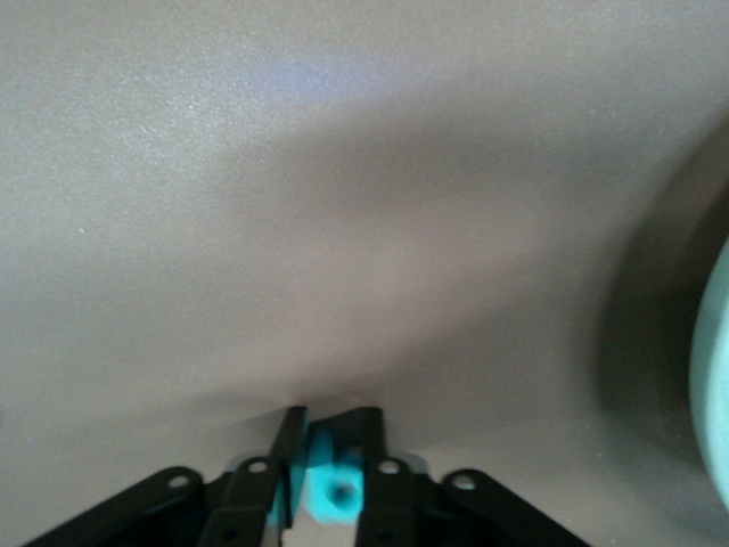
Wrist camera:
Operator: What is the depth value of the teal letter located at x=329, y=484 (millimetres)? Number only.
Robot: 144
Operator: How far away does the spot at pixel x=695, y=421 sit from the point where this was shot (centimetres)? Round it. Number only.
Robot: 13
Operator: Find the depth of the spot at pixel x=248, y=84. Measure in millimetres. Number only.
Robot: 126
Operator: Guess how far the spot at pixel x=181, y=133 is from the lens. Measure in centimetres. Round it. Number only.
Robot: 13
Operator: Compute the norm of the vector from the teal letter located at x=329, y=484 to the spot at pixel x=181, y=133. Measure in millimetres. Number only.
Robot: 119
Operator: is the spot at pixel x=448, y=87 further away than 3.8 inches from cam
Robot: Yes.
